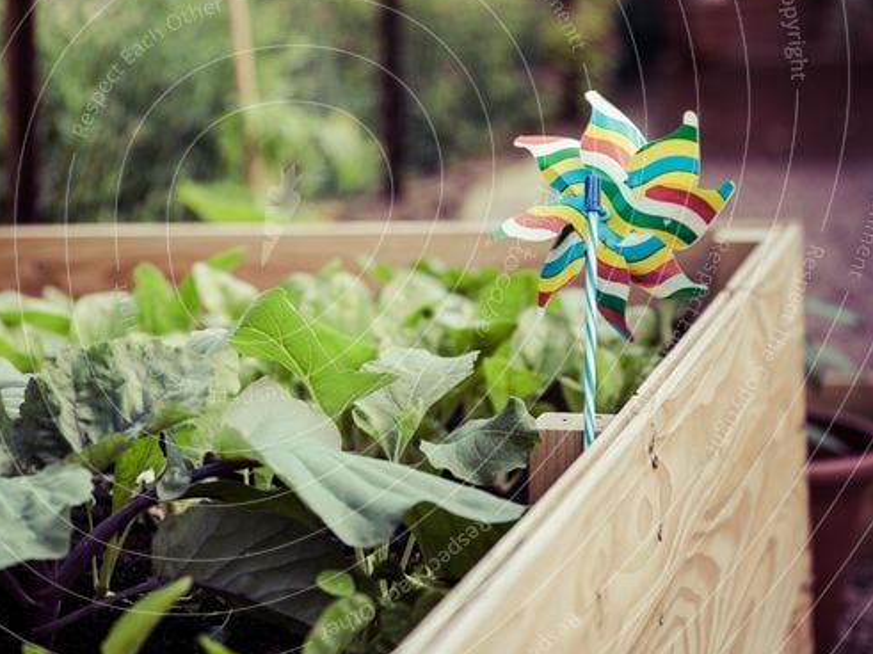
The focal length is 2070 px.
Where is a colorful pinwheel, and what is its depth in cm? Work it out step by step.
Pixel: (617, 215)
Edges: (585, 436), (632, 123)
Size in pixels = sqrt((632 - 585)**2 + (436 - 123)**2) = 317 px
Real size ~ 24.0 cm
Depth = focal length * real size / size in pixels = 2070 * 24.0 / 317 = 156.7 cm
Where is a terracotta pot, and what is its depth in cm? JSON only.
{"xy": [840, 514], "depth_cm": 218.4}
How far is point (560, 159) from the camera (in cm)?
155.9
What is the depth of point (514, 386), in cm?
174.3
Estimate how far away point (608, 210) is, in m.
1.570
